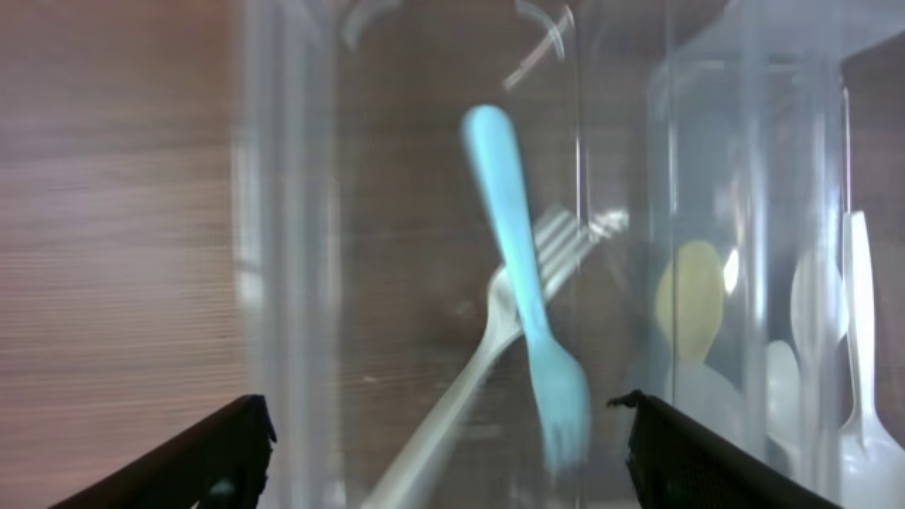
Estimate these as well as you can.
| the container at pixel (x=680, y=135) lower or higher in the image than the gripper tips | higher |
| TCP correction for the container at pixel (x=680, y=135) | right by 10.7 centimetres, up by 2.9 centimetres |
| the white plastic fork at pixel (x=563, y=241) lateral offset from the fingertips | right by 5.1 centimetres |
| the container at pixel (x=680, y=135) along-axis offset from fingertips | 14.7 centimetres |
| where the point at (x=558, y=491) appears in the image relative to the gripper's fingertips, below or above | below |
